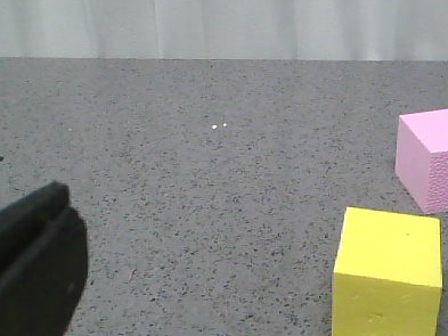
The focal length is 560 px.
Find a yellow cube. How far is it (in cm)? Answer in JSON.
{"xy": [389, 281], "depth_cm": 31.2}
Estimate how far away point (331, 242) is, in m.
0.43
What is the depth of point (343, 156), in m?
0.54
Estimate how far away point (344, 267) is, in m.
0.32
